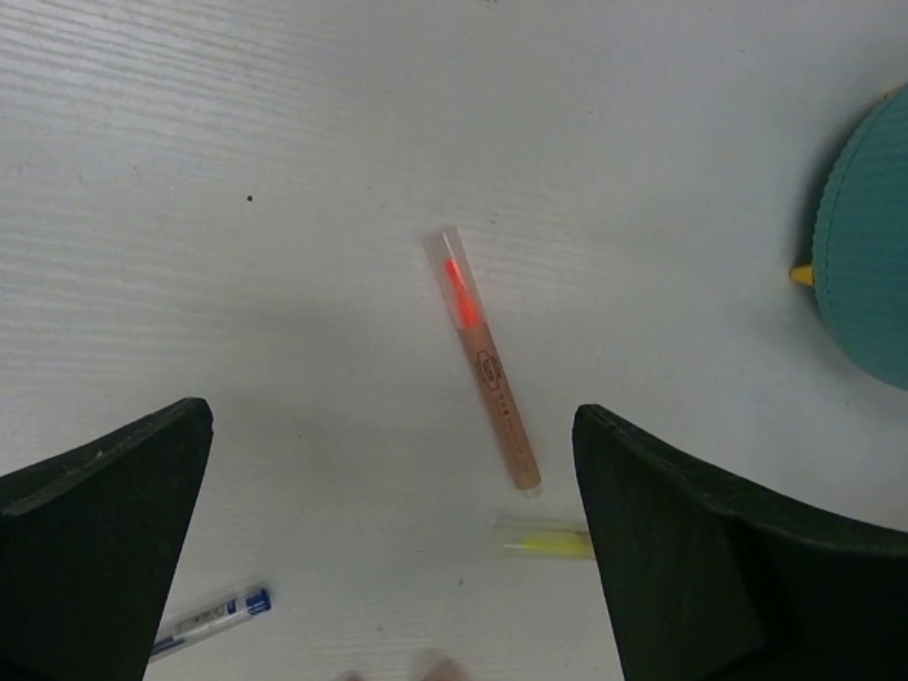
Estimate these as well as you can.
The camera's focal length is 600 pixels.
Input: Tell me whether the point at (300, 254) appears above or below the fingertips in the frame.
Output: Above.
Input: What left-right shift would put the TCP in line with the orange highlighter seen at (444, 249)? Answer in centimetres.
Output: 1.8 cm right.
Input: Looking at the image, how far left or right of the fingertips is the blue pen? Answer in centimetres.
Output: 7.4 cm left.
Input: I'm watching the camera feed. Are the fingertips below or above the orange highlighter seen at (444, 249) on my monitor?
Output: Below.
